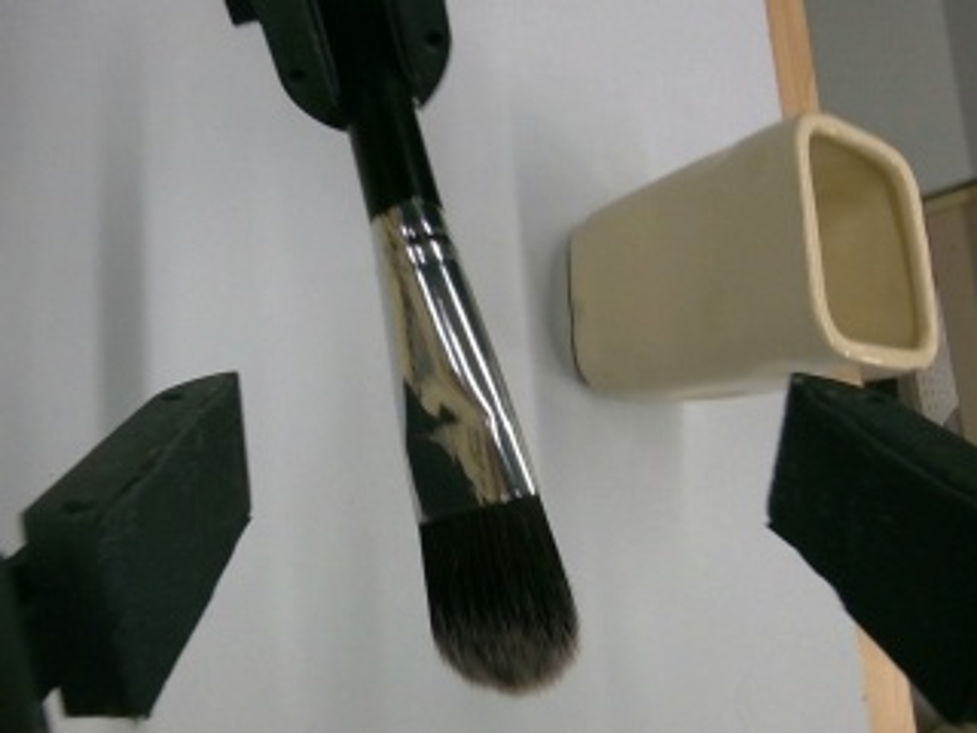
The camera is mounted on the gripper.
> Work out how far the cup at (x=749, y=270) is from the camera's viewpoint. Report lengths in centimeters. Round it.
21 centimeters
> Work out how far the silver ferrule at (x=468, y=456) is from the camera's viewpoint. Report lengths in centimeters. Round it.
10 centimeters
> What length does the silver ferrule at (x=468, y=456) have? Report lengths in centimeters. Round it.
5 centimeters
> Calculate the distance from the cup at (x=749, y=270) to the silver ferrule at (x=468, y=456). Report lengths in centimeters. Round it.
15 centimeters
